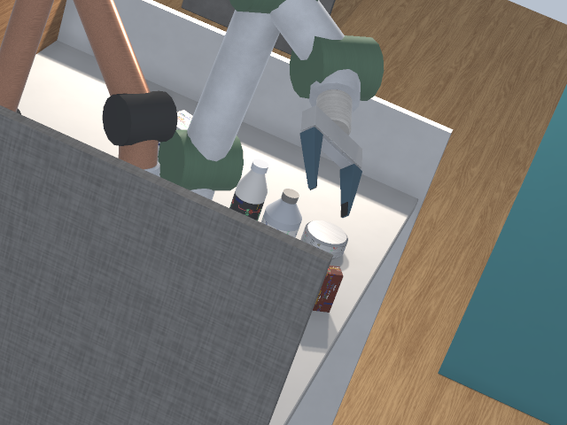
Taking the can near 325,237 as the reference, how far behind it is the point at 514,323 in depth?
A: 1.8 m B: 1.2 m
B

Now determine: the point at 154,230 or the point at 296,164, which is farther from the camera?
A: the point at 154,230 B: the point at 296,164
B

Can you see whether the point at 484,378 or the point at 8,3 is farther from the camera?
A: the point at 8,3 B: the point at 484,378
B

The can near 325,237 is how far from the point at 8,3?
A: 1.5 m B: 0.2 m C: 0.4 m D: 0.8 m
D

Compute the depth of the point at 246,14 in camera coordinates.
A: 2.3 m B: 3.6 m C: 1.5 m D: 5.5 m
A

